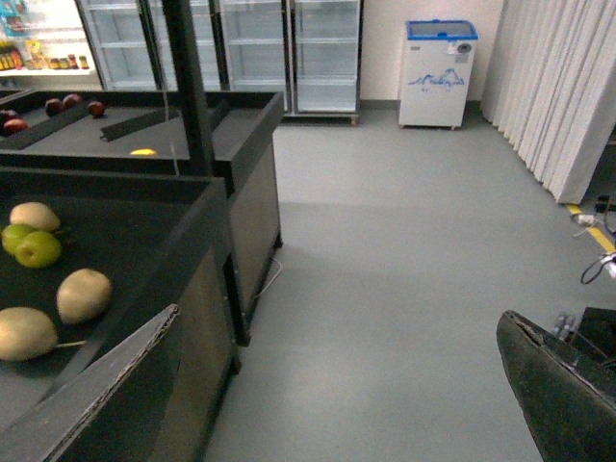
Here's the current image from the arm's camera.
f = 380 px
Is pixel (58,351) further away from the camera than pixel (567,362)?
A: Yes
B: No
A
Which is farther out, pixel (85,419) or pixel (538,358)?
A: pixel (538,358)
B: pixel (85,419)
A
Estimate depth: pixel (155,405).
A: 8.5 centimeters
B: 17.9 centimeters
A
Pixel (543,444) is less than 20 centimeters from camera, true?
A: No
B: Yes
B
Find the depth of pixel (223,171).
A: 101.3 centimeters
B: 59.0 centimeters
A
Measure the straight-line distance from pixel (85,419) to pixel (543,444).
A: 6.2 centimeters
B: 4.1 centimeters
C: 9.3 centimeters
C
